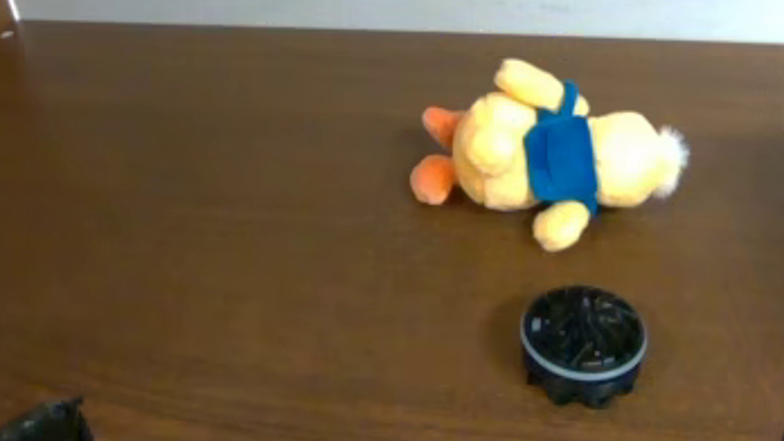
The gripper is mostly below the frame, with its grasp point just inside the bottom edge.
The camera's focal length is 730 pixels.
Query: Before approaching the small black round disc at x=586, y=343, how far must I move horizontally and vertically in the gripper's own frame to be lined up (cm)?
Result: right: 5.9, down: 12.1
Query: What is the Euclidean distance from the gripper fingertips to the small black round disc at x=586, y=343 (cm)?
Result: 21.7
